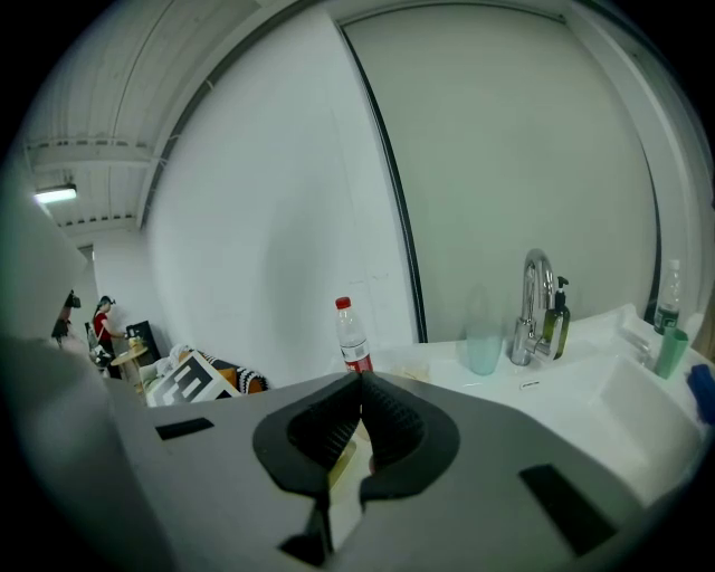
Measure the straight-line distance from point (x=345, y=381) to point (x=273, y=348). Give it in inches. Straight line: 29.3 inches.
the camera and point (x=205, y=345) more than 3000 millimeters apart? no
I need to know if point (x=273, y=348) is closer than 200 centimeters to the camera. yes
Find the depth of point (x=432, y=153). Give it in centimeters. It's about 47.0 centimeters away.
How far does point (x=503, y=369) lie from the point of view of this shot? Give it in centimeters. About 30.3 centimeters.
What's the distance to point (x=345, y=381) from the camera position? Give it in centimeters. The camera is 8.9 centimeters from point (x=345, y=381).
